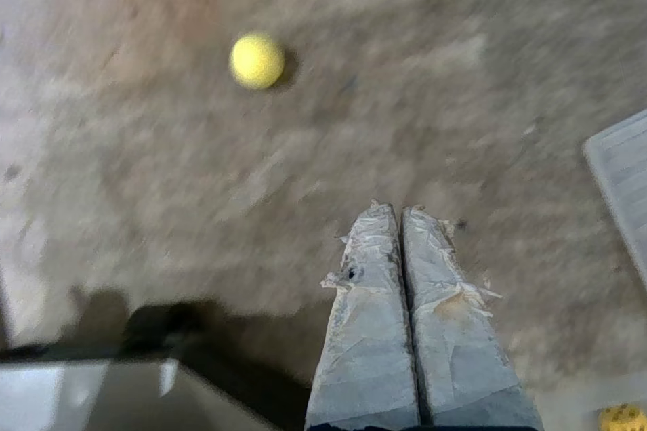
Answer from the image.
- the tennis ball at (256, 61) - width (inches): 2.6
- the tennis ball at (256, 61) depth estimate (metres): 0.553
